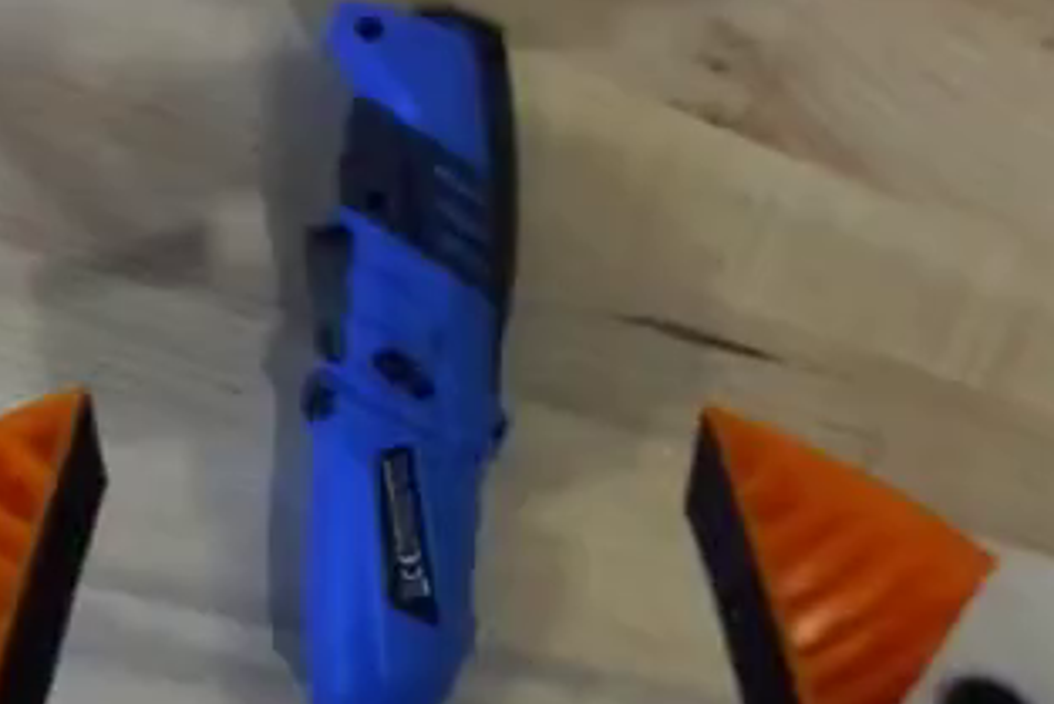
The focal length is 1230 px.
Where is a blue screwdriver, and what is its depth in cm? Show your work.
Pixel: (415, 240)
Edge pixels: (304, 401), (499, 405)
Size in pixels = sqrt((499 - 304)^2 + (405 - 401)^2) = 195 px
Real size: about 5.0 cm
Depth = focal length * real size / size in pixels = 1230 * 5.0 / 195 = 31.5 cm
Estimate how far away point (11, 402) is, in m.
0.327
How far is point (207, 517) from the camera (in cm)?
34.8
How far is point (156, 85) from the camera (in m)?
0.312
